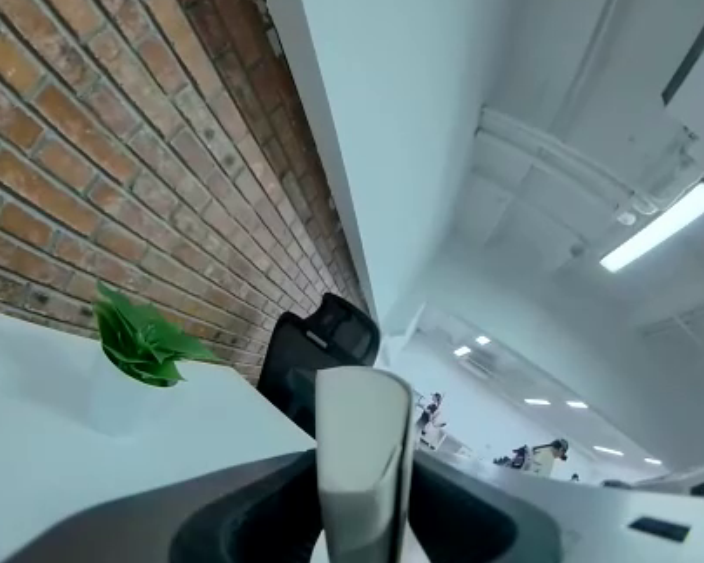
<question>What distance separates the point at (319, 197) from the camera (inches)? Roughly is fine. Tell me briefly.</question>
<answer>The range from the camera to the point at (319, 197) is 39 inches.</answer>
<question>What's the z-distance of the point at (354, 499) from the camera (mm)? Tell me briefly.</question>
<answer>The point at (354, 499) lies at roughly 67 millimeters from the camera.</answer>
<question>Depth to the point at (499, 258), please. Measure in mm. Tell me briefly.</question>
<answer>The point at (499, 258) lies at roughly 3069 millimeters from the camera.</answer>
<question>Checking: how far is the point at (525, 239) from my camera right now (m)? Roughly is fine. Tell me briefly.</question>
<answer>From the viewpoint of this photo, the point at (525, 239) is 2.77 meters away.</answer>
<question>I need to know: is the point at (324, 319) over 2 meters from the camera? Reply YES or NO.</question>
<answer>NO.</answer>
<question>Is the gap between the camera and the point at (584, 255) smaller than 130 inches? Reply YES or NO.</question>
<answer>YES.</answer>
